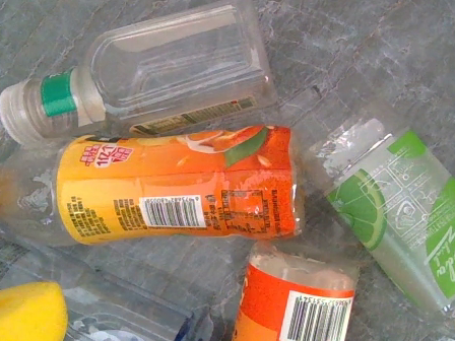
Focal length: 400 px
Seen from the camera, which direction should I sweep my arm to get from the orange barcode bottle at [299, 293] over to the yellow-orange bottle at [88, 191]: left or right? left
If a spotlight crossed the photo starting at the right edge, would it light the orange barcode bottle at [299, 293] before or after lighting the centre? before
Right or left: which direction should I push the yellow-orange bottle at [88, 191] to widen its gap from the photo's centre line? left
